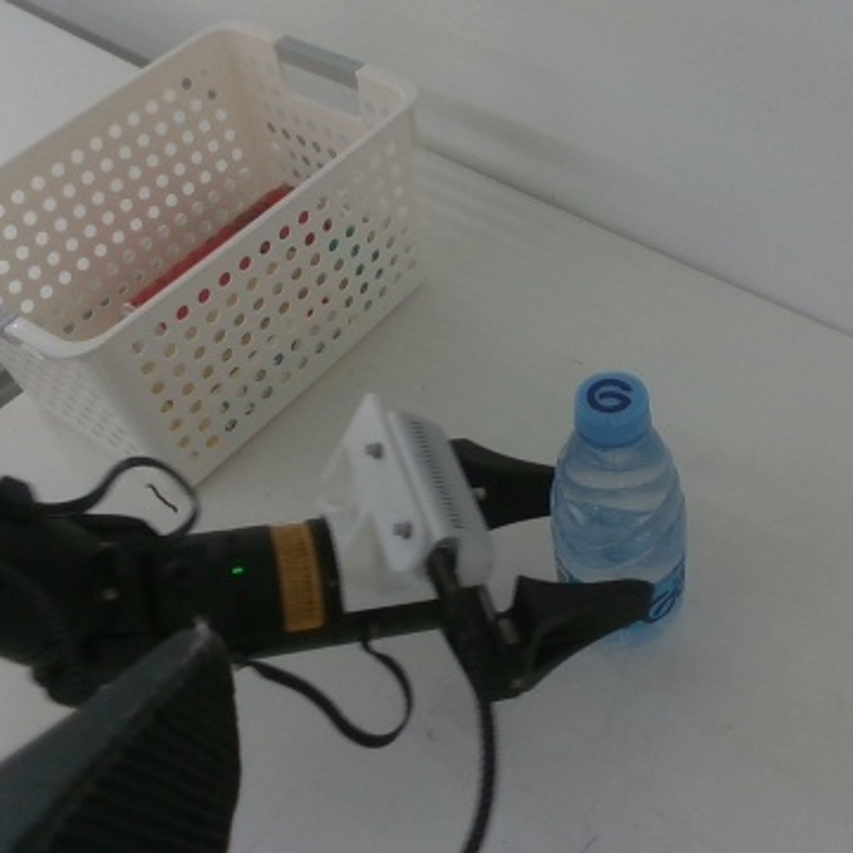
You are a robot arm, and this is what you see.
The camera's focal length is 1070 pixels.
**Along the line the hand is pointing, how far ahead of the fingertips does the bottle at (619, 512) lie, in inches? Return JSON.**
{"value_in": 13.0}

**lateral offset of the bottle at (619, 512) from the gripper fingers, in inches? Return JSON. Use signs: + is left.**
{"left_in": -1.7}

